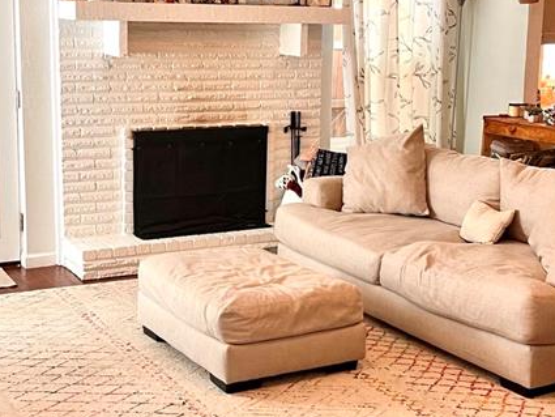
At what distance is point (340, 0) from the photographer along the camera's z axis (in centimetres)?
710

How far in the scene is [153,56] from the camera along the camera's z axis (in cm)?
639

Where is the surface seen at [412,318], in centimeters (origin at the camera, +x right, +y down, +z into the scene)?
(63, 52, 471)

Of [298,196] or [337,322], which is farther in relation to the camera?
[298,196]

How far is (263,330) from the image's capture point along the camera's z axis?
4.08m

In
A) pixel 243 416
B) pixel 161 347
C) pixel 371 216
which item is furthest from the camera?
pixel 371 216

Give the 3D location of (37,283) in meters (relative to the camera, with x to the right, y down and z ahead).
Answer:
(-1.42, 0.44, 5.87)

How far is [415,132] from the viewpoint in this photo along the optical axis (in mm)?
5662

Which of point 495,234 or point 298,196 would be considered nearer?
point 495,234

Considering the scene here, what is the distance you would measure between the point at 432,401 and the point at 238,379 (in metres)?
0.80

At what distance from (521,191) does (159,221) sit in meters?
2.50

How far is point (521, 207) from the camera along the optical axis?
493cm

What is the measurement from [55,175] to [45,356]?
1932 mm

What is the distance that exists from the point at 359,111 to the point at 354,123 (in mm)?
92

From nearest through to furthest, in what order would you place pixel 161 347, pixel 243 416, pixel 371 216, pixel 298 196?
pixel 243 416
pixel 161 347
pixel 371 216
pixel 298 196

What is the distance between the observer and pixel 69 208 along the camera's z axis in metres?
6.25

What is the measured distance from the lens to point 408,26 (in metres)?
7.39

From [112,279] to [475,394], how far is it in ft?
8.47

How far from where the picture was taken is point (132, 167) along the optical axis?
20.8 feet

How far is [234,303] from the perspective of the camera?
13.2ft

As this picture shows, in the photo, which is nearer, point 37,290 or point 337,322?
point 337,322

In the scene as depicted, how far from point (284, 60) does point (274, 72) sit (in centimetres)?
11

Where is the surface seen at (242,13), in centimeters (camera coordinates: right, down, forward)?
(-23, -125, 640)
